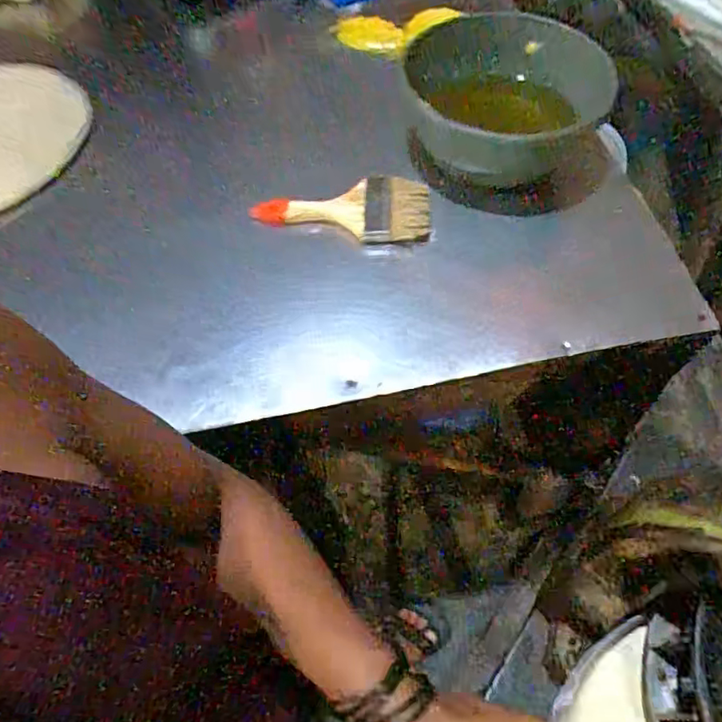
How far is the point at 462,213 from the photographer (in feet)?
2.319

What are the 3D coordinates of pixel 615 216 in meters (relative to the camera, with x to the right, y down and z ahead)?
(0.291, -0.166, 0.666)

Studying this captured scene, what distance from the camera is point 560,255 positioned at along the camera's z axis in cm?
70.4

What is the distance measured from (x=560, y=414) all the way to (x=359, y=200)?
1.197 feet

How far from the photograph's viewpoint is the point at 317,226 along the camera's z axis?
2.367 feet

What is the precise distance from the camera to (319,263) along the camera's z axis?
70.8 centimetres

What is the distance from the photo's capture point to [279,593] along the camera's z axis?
1.376 ft

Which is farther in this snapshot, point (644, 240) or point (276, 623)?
point (644, 240)

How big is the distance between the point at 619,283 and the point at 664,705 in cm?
44.2

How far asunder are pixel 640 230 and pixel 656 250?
1.26 inches

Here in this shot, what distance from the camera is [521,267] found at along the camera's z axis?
0.720 meters

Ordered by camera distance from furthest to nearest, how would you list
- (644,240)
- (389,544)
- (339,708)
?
(644,240) → (389,544) → (339,708)

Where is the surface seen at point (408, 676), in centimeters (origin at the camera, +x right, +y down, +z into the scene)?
(3.4, 22.3, 41.1)

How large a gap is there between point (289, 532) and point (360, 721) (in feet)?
0.444

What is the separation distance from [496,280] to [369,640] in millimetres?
450

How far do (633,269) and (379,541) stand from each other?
0.457m

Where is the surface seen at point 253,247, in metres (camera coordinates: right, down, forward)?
(-0.134, -0.142, 0.726)

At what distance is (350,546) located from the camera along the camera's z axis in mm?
447

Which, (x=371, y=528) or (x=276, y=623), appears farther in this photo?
(x=371, y=528)

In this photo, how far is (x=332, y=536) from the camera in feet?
1.479

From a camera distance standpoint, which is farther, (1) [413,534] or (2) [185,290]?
(2) [185,290]

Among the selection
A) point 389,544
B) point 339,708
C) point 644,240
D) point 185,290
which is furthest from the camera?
point 185,290

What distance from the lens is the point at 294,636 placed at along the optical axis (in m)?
0.414
